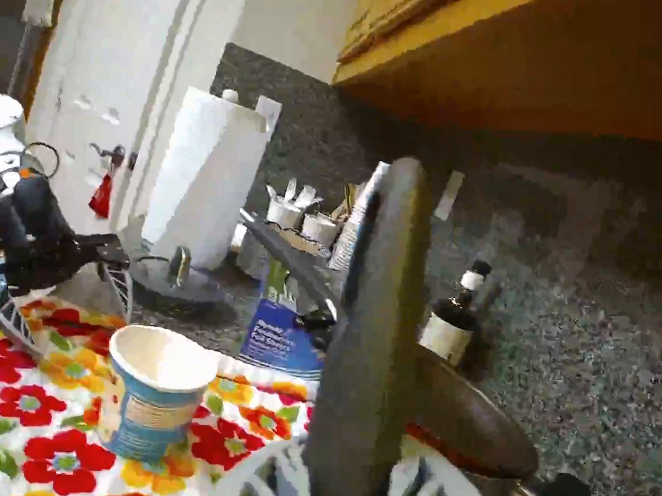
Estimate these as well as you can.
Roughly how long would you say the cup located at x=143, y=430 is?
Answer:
114 mm
